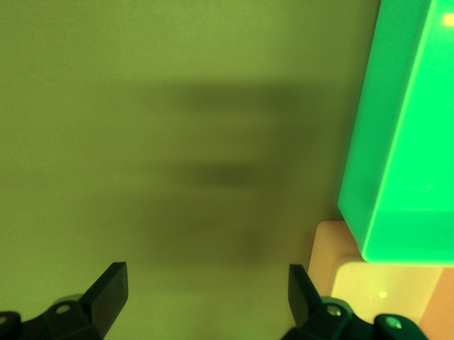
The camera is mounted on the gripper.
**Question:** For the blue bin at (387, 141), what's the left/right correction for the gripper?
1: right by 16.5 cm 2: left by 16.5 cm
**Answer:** 1

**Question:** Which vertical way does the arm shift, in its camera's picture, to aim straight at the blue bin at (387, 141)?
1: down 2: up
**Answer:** 2

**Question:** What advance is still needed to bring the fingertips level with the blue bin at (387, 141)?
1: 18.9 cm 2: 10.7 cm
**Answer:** 2

